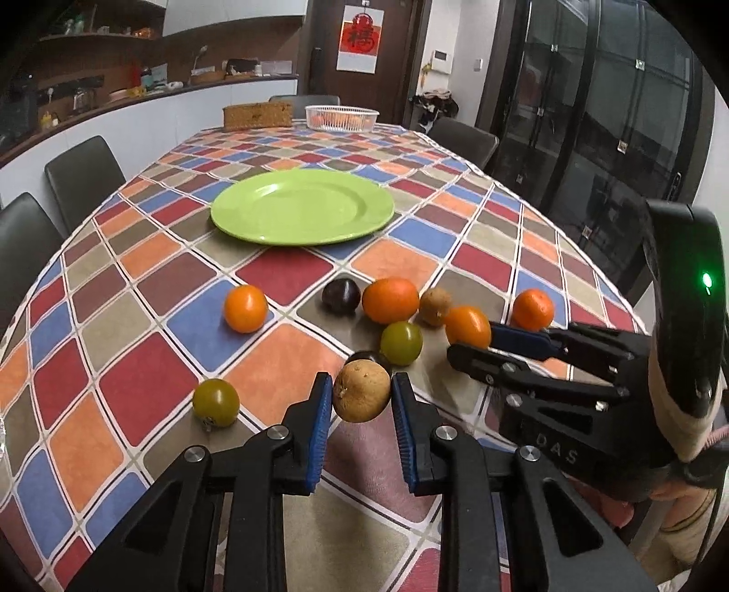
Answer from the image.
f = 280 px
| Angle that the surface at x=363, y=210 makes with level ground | 23 deg |
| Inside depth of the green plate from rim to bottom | 0.015 m |
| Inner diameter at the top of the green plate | 0.193 m |
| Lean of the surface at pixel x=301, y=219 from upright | 89 deg |
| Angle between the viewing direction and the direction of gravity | 48 deg |
